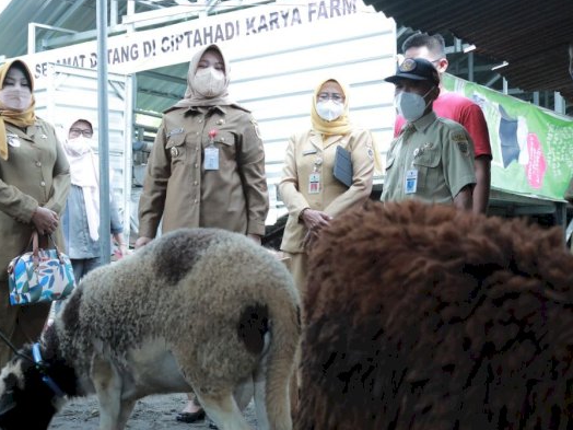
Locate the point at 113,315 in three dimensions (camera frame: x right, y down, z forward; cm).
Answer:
(-84, 49, 395)

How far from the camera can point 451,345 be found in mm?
2273

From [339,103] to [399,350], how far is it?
3.93 meters

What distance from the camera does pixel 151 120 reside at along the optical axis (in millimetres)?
17218

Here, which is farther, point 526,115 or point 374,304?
point 526,115

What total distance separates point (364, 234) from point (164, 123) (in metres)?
3.09

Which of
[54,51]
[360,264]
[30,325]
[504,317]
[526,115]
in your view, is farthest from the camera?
[54,51]

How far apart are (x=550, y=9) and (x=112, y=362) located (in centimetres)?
364

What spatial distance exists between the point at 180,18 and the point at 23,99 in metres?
8.97

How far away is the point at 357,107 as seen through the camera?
1055cm

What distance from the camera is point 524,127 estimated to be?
11301 millimetres

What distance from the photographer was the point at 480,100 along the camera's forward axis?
10279mm

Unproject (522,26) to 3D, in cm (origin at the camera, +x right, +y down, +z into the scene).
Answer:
(163, -130, 576)

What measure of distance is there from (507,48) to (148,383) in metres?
3.74

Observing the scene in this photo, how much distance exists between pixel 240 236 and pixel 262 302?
0.44m

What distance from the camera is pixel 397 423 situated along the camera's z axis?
7.76ft

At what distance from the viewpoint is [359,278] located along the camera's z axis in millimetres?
2658

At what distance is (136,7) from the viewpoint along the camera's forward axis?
53.6 ft

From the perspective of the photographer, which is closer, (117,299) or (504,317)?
(504,317)

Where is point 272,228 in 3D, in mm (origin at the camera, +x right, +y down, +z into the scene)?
(-189, 180, 11316)

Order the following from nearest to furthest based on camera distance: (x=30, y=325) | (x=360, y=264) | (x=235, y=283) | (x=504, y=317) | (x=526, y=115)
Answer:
1. (x=504, y=317)
2. (x=360, y=264)
3. (x=235, y=283)
4. (x=30, y=325)
5. (x=526, y=115)

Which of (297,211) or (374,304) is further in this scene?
(297,211)

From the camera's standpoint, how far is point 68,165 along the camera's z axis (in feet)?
19.7
